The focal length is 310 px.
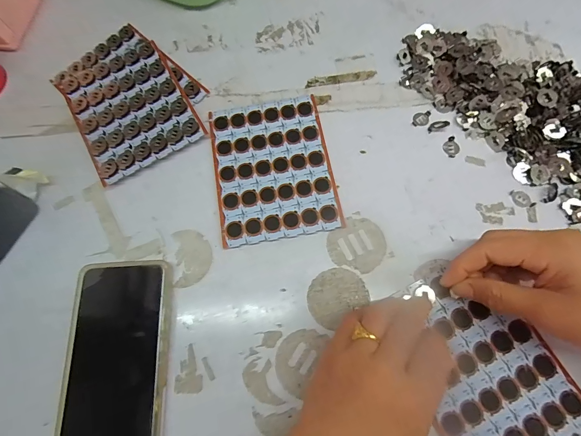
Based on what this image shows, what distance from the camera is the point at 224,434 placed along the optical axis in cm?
25.5

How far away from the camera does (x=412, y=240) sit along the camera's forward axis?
0.30 meters

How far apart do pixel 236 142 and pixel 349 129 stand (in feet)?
0.40

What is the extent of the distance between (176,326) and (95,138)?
21.4cm

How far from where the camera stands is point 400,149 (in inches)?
12.96

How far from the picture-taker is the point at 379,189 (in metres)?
0.32

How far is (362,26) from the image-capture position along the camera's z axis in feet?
1.24

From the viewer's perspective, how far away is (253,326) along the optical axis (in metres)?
0.28

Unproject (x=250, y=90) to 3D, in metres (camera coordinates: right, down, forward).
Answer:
(-0.046, -0.146, 0.359)

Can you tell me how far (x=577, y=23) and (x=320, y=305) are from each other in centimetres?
44.8

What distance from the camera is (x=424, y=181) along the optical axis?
1.039ft

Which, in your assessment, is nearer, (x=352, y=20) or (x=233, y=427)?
(x=233, y=427)

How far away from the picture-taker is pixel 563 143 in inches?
12.00

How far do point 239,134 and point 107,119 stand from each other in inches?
5.69

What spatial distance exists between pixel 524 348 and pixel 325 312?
169 mm

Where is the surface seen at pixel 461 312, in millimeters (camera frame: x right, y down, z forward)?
(148, 82, 271)

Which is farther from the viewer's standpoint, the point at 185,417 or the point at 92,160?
the point at 92,160

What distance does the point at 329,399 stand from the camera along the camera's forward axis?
21.4cm

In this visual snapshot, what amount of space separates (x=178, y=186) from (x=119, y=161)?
0.07 m

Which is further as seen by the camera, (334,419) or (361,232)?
(361,232)

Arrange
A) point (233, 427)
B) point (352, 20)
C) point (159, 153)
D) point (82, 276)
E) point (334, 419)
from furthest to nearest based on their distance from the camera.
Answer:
point (352, 20) > point (159, 153) > point (82, 276) > point (233, 427) > point (334, 419)

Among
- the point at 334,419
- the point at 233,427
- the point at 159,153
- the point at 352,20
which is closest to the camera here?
the point at 334,419

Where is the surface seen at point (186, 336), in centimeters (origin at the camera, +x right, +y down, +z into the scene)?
(-9.1, 10.4, 27.4)
